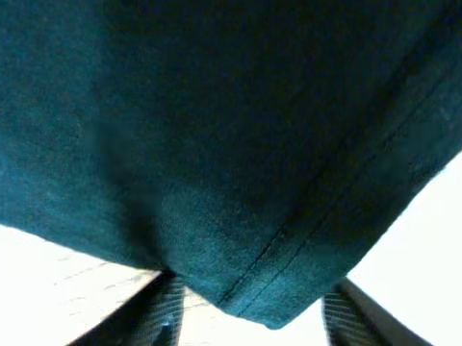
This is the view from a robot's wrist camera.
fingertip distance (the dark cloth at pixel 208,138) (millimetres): 52
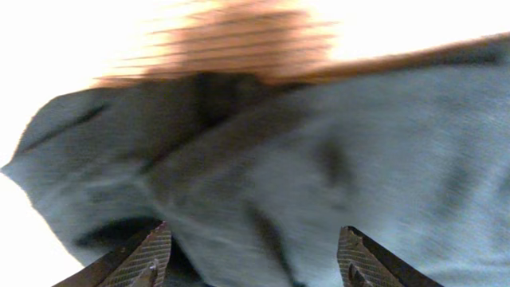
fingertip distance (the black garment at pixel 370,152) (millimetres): 72
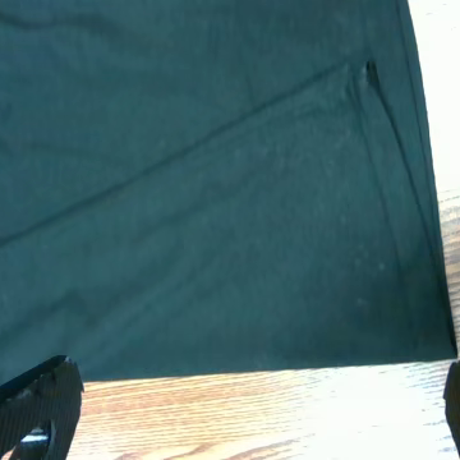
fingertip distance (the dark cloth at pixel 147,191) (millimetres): 222
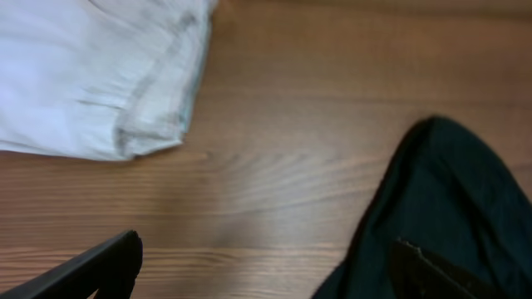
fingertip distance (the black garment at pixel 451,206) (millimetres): 387
